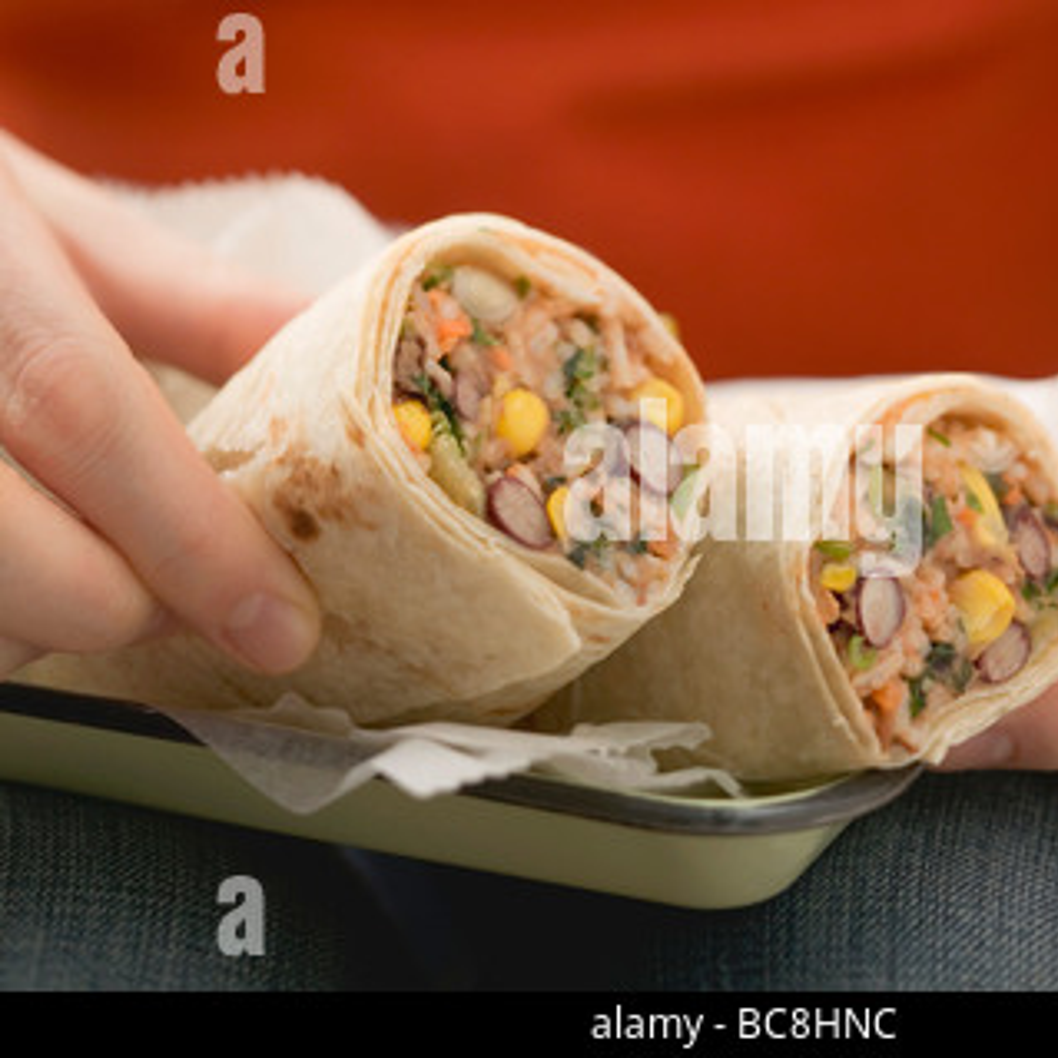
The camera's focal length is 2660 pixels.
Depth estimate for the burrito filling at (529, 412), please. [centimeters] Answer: Approximately 41.4 centimetres.
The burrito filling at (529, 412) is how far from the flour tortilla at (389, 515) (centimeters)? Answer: Approximately 3.4 centimetres.
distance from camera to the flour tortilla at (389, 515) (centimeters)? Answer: Approximately 39.1 centimetres.
